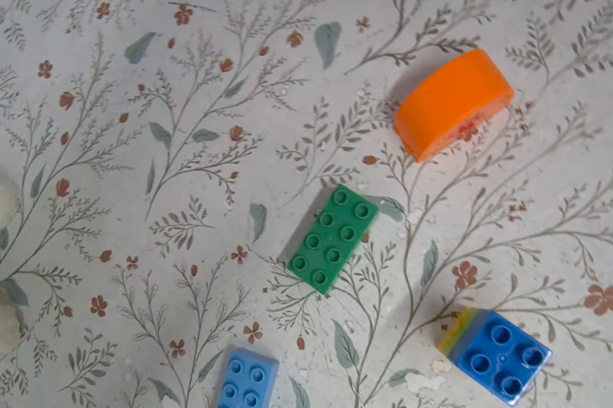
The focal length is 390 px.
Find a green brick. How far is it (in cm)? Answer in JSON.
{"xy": [344, 221], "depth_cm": 25.5}
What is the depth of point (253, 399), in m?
0.264
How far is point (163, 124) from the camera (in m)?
0.320
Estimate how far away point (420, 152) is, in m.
0.251
